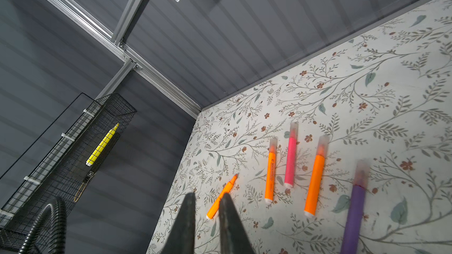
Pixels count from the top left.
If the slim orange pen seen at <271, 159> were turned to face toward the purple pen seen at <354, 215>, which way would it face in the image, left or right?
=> right
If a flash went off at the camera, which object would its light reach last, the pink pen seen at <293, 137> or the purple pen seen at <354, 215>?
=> the pink pen
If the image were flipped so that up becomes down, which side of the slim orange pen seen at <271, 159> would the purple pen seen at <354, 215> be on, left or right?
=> right
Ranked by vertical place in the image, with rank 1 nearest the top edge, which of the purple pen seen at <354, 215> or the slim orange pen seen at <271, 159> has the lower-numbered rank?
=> the slim orange pen
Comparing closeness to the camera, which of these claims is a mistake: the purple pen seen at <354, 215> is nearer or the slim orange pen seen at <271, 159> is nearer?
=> the slim orange pen is nearer
